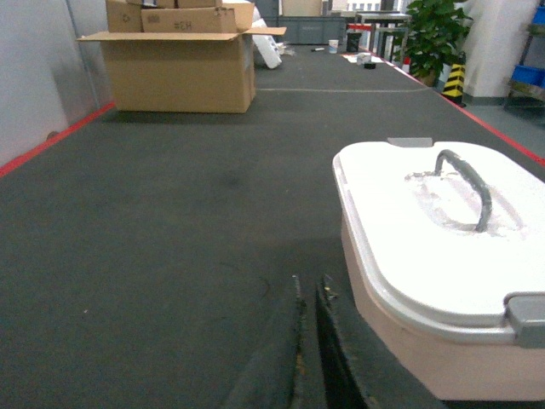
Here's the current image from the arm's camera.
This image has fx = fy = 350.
### Find the distance between the point at (x=188, y=277) and the camera. I need it in millimeters.
490 mm.

### What's the camera's distance to the box @ (x=444, y=282) in millimeters?
258 mm.

### Determine the distance from the point at (x=139, y=304) to the counter @ (x=170, y=221). I need it in millimeters.
194 mm.

### need distance the box @ (x=444, y=282) to the point at (x=266, y=203)
I need it in millimeters.
443 mm.

### between the counter @ (x=170, y=221) and the point at (x=430, y=115) which is further from camera
The point at (x=430, y=115).

### From where this photo was taken, how far away is the point at (x=502, y=205) in millimeters?
352 mm.

### How far is the point at (x=139, y=304) from where the picture was taken in millimeters?
448 mm.

